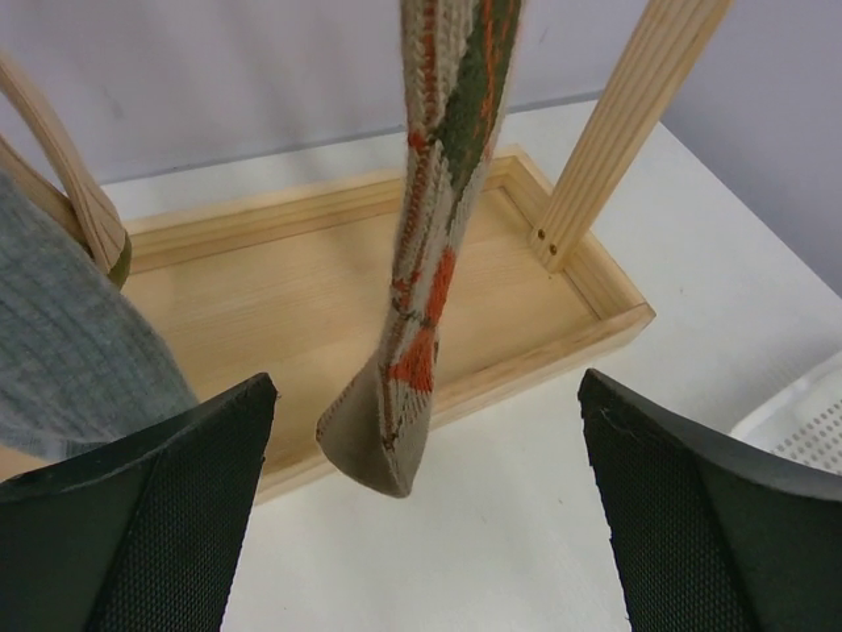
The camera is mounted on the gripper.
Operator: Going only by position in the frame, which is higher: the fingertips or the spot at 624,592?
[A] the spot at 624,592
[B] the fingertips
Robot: [B] the fingertips
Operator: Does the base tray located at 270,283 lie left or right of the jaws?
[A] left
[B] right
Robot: [A] left
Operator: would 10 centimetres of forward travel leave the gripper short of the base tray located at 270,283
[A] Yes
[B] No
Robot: [A] Yes
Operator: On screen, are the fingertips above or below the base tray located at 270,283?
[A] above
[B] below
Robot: [B] below
